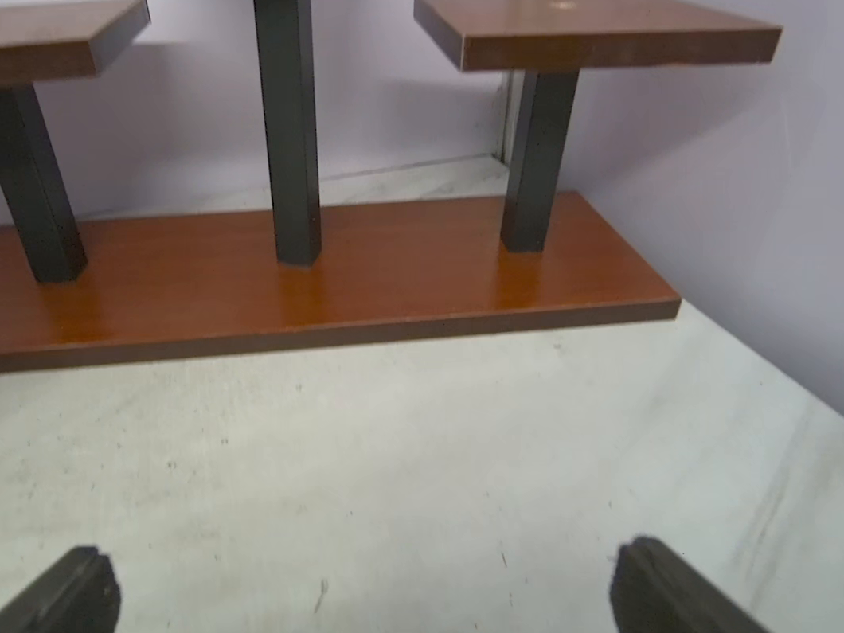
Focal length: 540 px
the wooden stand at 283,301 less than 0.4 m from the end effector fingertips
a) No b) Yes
b) Yes
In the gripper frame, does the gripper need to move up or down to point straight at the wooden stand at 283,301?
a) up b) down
b) down
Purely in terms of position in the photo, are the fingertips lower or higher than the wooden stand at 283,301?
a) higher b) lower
b) lower
